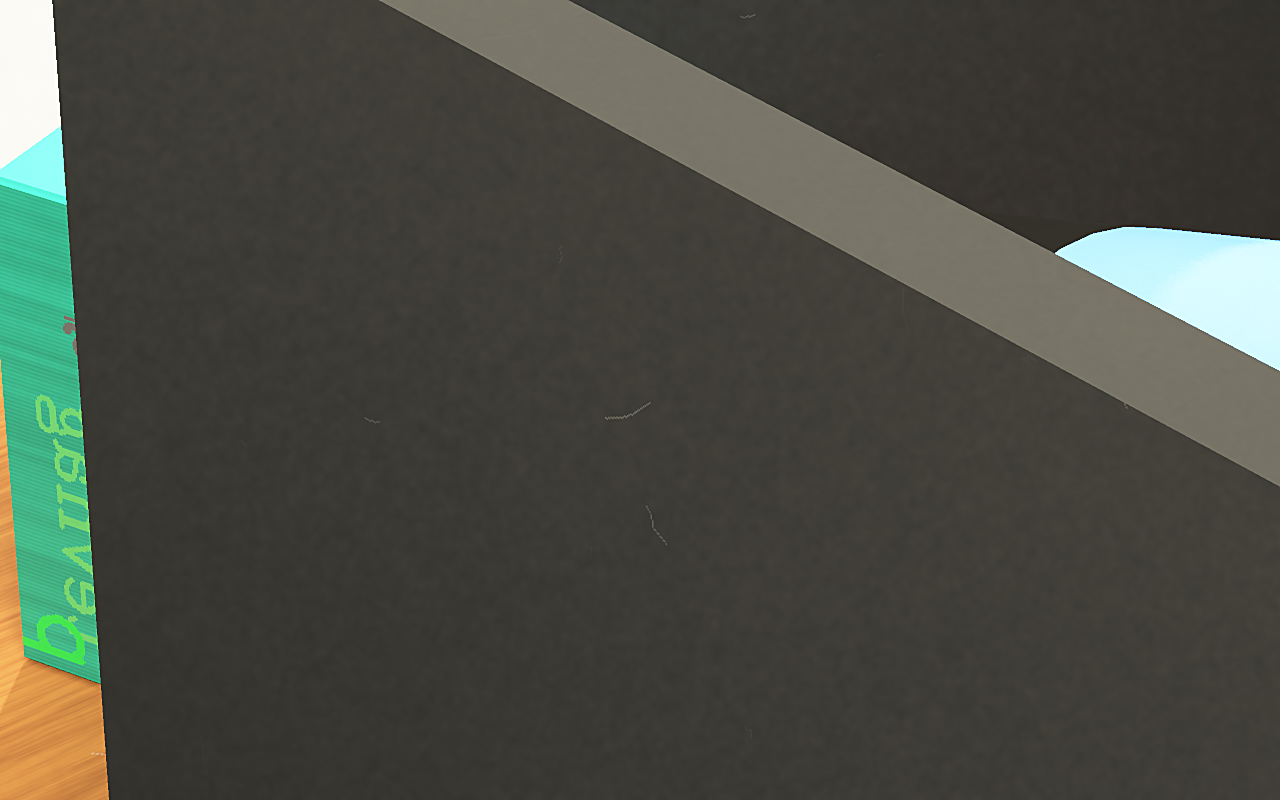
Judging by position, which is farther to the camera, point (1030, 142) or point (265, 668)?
point (1030, 142)

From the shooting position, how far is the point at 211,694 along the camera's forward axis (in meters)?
0.553

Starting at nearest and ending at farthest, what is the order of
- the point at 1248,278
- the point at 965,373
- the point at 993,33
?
the point at 965,373, the point at 1248,278, the point at 993,33

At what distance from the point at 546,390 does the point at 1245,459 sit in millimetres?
92

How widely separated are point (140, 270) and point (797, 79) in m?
0.096

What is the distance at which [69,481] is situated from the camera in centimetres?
74.4

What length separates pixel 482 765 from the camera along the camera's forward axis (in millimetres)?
516

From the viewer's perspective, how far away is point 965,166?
2.034 feet

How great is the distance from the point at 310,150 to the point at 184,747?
9.2 centimetres

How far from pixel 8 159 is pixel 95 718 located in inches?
18.13

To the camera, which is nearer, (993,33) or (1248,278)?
(1248,278)

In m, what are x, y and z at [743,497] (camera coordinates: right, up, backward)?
(0.010, -0.009, -0.464)

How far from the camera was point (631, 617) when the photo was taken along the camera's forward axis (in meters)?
0.485

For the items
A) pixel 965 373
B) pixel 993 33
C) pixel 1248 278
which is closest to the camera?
pixel 965 373

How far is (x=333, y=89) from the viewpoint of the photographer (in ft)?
1.610

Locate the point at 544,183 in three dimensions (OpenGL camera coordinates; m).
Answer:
(-0.009, 0.020, -0.470)

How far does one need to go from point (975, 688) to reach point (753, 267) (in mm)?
42

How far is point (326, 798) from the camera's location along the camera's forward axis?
1.779 feet

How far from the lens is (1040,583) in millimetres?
436

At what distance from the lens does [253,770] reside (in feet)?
1.811

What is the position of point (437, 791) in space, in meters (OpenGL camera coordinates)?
(-0.021, -0.041, -0.524)

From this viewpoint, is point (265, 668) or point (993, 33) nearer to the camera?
point (265, 668)

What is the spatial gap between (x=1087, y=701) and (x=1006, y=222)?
0.453ft
